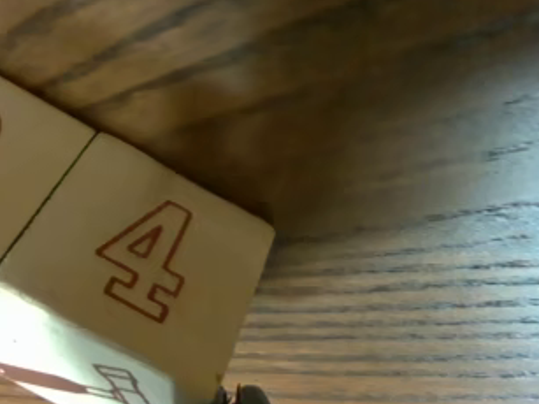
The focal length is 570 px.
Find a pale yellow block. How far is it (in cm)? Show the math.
Location: (123, 281)
Opposite edges: (22, 238), (232, 346)
Span in the image = √((232 - 22)² + (346 - 238)²) = 236 px
Real span ≈ 3.1 cm
Depth = focal length × real span / span in the image = 570 × 3.1 / 236 = 7.5 cm
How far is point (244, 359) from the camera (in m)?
0.12
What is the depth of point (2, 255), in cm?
7.1
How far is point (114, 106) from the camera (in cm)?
8.2
